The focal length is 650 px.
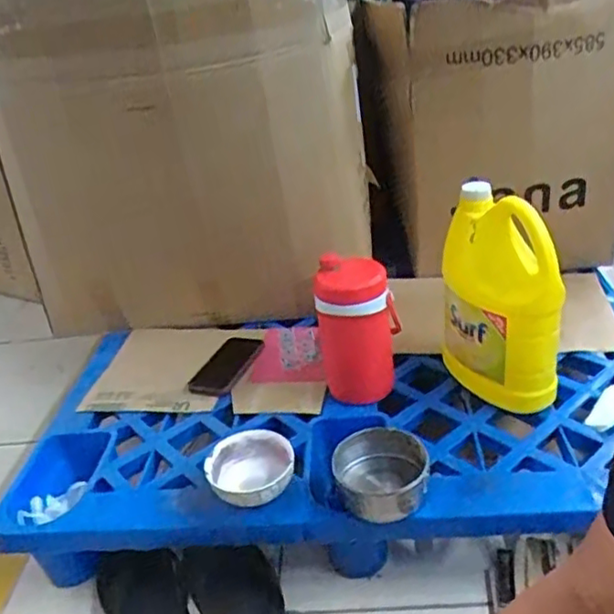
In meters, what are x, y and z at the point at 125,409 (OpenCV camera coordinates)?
(-0.312, 0.177, 1.125)

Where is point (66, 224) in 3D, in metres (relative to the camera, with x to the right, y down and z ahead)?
(-0.424, -0.146, 1.152)

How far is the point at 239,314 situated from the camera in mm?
1386

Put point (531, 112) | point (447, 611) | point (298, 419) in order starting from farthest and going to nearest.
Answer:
1. point (531, 112)
2. point (298, 419)
3. point (447, 611)

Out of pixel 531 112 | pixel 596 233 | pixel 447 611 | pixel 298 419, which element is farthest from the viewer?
pixel 596 233

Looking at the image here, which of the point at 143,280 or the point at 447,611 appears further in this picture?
the point at 143,280

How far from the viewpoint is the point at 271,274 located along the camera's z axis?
1323 mm

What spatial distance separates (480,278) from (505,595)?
0.418 metres

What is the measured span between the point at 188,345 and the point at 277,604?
0.503 metres

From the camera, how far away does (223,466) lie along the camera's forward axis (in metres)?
0.885

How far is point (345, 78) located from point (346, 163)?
0.160 m

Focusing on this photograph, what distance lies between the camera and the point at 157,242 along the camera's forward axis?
4.306ft

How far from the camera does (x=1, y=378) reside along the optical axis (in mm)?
1538

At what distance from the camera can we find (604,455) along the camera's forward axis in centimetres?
86.5

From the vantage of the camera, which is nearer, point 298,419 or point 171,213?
point 298,419

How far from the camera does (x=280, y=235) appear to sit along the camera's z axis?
1.273 metres

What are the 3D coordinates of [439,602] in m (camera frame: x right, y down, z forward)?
(0.175, 0.392, 0.867)

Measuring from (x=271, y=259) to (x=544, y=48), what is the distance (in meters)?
0.613

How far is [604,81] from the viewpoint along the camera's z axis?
1.118 meters

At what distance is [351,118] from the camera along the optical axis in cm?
116.3

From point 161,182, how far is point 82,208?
0.147 metres

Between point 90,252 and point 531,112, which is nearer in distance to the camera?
point 531,112

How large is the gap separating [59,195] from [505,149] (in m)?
0.764
